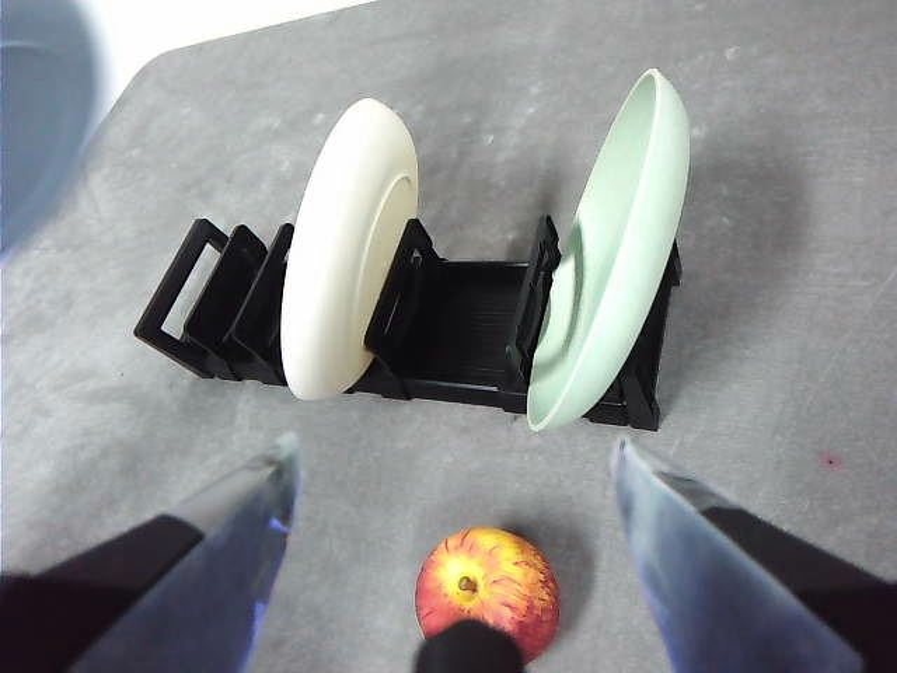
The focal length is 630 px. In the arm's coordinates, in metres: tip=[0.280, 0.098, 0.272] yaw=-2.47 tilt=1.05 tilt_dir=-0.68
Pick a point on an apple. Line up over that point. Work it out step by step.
Apple: at (487, 583)
Spot straight below the gripper: (630, 665)
Error right in the picture ≈ -0.057 m
Error up in the picture ≈ 0.029 m
Picture right, in the arm's axes = (cos(yaw), sin(yaw)) = (cos(-2.47), sin(-2.47)) = (-0.783, -0.622)
Picture up, in the arm's axes = (-sin(yaw), cos(yaw)) = (0.622, -0.783)
Move = error right × picture right + error up × picture up = -0.057 × (-0.783, -0.622) + 0.029 × (0.622, -0.783) = (0.063, 0.013) m
New position = tip + move = (0.280, 0.098) + (0.063, 0.013) = (0.343, 0.111) m
Distance to move = √(0.063² + 0.013²) = 0.064 m
Lined up before moving (within 0.02 m)? 0.064 ≥ 0.02, so no
